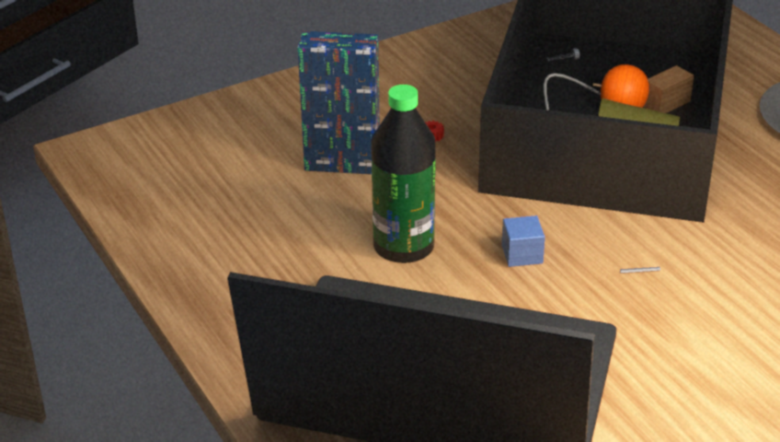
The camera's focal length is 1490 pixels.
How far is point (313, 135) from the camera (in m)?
1.74
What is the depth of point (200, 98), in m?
1.90
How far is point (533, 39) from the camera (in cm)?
200.2
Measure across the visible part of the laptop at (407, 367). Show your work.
Real size ≈ 36.0 cm
Edges: (238, 339), (601, 401)
Apparent size = √((601 − 238)² + (401 − 339)²) = 368 px
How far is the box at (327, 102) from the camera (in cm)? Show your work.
Real size ≈ 8.9 cm
Edges: (300, 103), (378, 102)
Apparent size = √((378 − 300)² + (103 − 102)²) = 78 px
Distance = focal length × real size ÷ apparent size = 1490 × 8.9 ÷ 78 = 170.0 cm
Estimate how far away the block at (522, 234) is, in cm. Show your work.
Real size ≈ 5.1 cm
Edges: (521, 218), (525, 264)
Apparent size = √((525 − 521)² + (264 − 218)²) = 46 px
Distance = focal length × real size ÷ apparent size = 1490 × 5.1 ÷ 46 = 165.2 cm
